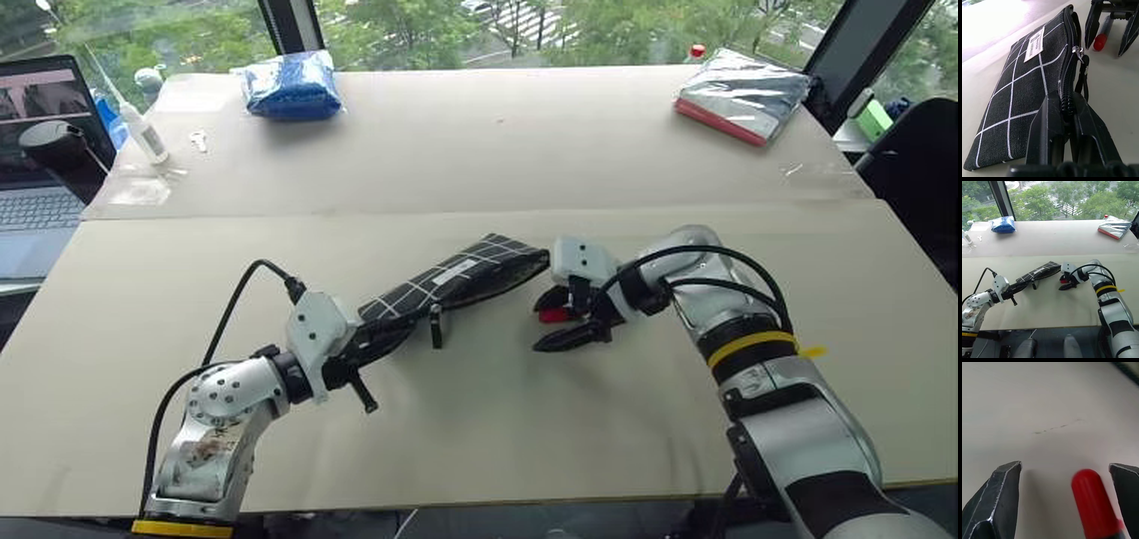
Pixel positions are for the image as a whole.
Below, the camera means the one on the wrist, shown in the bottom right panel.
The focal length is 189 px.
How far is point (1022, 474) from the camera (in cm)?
11.6
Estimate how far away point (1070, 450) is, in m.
0.121
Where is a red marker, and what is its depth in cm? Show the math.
Position in the image: (1092, 505)
Edge pixels: (1080, 518), (1112, 508)
Size in the image = √((1112 - 1080)² + (518 - 508)²) = 34 px
Actual size ≈ 1.7 cm
Distance = focal length · actual size / size in the image = 189 · 1.7 / 34 = 9.5 cm
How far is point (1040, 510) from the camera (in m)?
0.105
